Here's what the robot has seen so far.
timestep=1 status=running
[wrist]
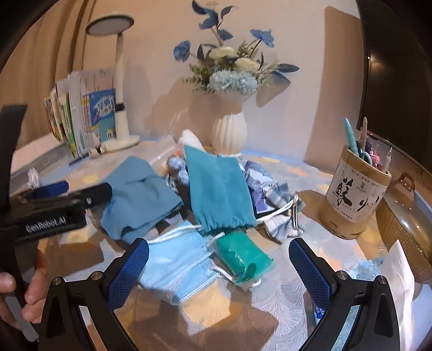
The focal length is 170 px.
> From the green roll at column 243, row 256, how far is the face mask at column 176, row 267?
6.4 centimetres
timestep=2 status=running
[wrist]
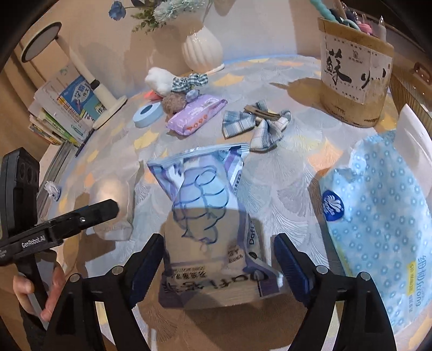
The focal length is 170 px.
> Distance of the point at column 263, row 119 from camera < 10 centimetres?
no
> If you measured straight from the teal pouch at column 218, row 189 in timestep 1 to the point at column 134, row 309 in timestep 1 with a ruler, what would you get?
16.3 centimetres
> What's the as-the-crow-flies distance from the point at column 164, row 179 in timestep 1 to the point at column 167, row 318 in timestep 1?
16.2 centimetres
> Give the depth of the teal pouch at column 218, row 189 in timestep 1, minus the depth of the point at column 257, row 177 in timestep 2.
5.0 centimetres
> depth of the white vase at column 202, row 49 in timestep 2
25.0 centimetres
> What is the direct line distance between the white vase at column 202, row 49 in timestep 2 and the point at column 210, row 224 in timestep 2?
34.9 centimetres
